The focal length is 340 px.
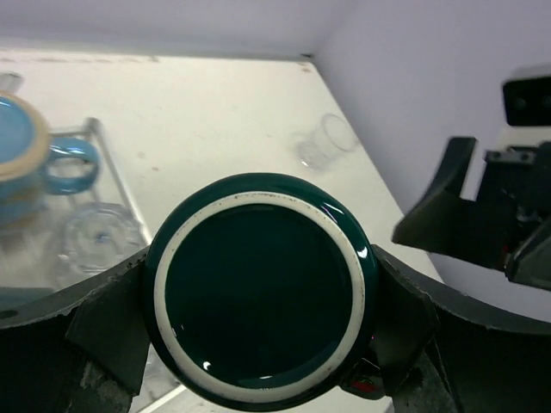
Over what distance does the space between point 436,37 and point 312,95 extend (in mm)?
289

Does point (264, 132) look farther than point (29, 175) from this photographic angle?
Yes

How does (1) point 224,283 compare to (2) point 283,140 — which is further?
(2) point 283,140

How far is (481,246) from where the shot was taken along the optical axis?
261 millimetres

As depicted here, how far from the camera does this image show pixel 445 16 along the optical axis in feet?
2.263

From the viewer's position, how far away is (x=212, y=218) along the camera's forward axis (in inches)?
4.24

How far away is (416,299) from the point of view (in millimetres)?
85

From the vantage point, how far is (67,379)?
3.21 inches

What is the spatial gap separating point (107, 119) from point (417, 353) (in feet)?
1.668

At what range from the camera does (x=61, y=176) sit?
33.7cm

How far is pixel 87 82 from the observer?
0.476 meters

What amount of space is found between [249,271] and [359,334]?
1.60 inches

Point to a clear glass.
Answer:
(327, 141)

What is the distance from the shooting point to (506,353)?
0.175ft

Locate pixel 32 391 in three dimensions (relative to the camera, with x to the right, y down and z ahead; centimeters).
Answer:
(-5.3, 3.9, 7.1)

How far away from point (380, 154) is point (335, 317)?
0.816 m

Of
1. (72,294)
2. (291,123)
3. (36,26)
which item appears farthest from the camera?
(291,123)

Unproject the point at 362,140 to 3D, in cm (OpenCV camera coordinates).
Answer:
(21.8, -18.3, 89.3)
